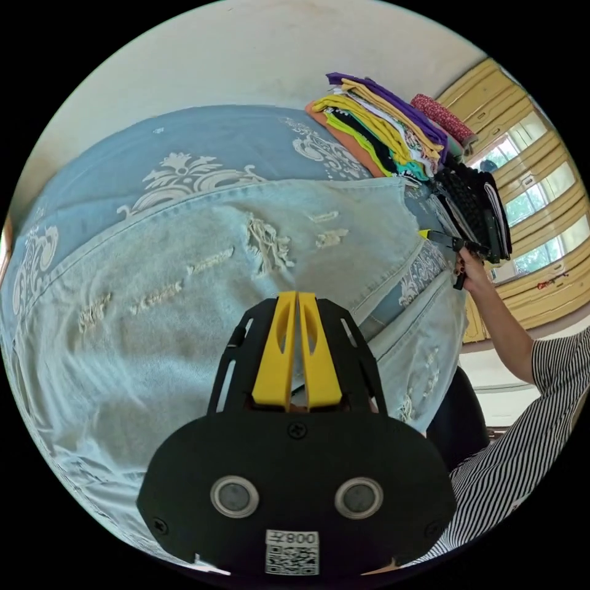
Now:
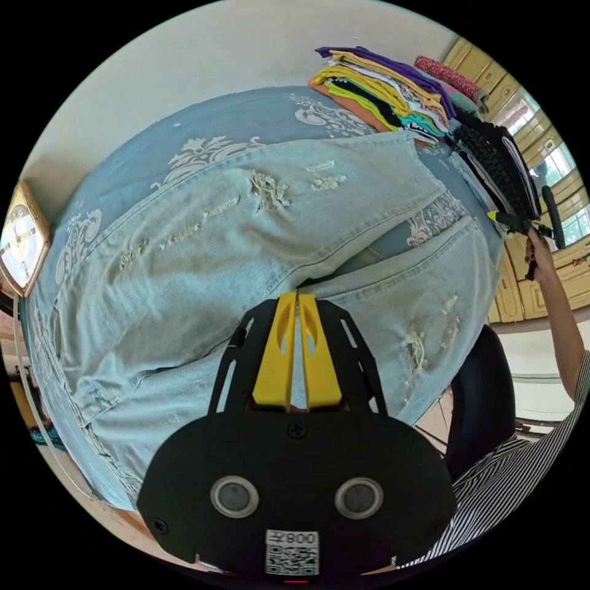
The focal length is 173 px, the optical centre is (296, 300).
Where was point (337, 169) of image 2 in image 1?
[340, 222]
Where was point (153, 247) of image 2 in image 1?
[120, 310]
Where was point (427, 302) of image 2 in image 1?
[415, 360]
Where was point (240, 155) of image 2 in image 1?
[234, 190]
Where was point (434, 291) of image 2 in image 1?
[421, 349]
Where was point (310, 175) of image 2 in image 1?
[313, 227]
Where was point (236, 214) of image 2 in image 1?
[231, 273]
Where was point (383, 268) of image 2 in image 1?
[382, 335]
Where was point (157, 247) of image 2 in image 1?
[125, 310]
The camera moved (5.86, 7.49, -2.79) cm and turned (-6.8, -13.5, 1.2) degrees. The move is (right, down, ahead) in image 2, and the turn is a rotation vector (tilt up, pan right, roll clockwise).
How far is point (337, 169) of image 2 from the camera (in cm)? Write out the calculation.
Same point in image 1: (340, 222)
Lens distortion: too large to triangulate
Estimated depth ≈ 26.9 cm
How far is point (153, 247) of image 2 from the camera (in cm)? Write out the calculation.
Same point in image 1: (120, 310)
Lens distortion: too large to triangulate
Estimated depth ≈ 20.5 cm
